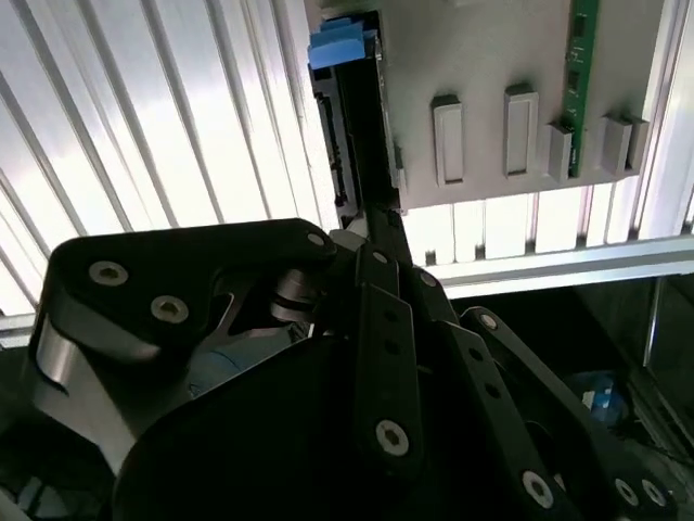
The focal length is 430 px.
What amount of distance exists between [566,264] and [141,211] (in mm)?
344

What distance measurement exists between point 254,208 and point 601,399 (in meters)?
1.073

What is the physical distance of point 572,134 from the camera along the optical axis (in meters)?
0.265

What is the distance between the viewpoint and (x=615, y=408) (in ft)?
3.470

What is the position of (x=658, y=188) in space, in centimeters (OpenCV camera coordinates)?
(22.9, -5.1, 31.1)

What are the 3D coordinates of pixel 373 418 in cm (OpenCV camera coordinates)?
(0.4, 2.5, 6.6)

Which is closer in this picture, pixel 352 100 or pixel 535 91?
pixel 352 100

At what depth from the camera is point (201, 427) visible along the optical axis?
6.2 centimetres

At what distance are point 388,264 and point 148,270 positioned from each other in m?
0.064

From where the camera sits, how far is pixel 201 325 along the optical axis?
0.075 m

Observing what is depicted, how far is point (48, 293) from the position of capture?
0.237 ft

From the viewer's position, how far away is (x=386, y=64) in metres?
0.266

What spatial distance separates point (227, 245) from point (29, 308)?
398mm

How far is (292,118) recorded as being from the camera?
11.61 inches

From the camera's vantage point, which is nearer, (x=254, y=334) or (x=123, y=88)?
(x=254, y=334)

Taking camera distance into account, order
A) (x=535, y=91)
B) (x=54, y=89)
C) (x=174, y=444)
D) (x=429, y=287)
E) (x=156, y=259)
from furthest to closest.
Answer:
(x=54, y=89), (x=535, y=91), (x=429, y=287), (x=156, y=259), (x=174, y=444)

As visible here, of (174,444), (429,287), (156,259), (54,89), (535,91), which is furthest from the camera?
(54,89)

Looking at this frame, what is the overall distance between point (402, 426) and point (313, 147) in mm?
261

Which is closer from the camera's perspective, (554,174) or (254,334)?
(254,334)

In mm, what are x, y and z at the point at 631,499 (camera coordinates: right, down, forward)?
(52, 44, 78)

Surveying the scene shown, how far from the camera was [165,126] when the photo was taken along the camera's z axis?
30.0 centimetres

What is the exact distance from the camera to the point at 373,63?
132mm
